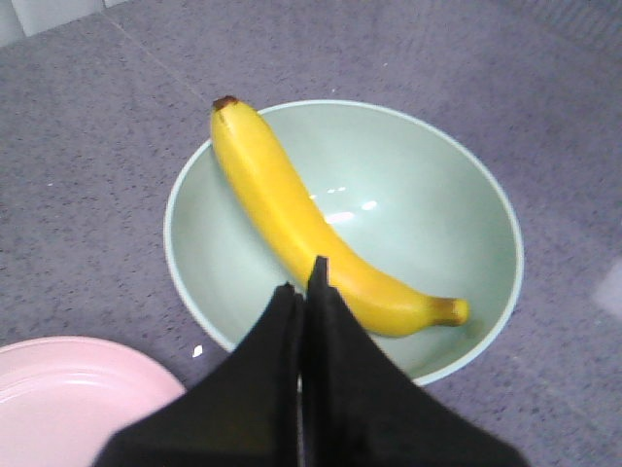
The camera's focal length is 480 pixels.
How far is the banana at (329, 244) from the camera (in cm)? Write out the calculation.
Real span ≈ 16.6 cm
Endpoints: (211, 137), (423, 328)
Span in pixels = √((423 - 211)² + (328 - 137)²) = 285 px
Depth = focal length · real span / span in pixels = 480 · 16.6 / 285 = 28.0 cm
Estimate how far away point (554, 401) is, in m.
0.31
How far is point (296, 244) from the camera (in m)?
0.29
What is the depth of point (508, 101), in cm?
48.8
